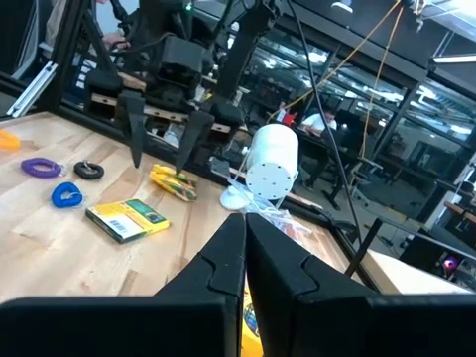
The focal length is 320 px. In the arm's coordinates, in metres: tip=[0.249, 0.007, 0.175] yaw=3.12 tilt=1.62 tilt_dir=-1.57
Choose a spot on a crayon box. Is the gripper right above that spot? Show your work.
Crayon box: at (128, 218)
Spot straight below the gripper: below the image
Gap right in the image ≈ -0.077 m
Gap up in the image ≈ 0.308 m
Image right, in the arm's axes = (cos(yaw), sin(yaw)) = (cos(3.12), sin(3.12)) = (-1.000, 0.022)
Image up, in the arm's axes = (-sin(yaw), cos(yaw)) = (-0.022, -1.000)
Move = gap right × image right + gap up × image up = -0.077 × (-1.000, 0.022) + 0.308 × (-0.022, -1.000) = (0.070, -0.310) m
New position = tip + move = (0.249, 0.007) + (0.070, -0.310) = (0.319, -0.303) m
Distance to move = √(0.070² + (-0.310)²) = 0.318 m
Lined up (within 0.02 m)? 0.318 ≥ 0.02, so no
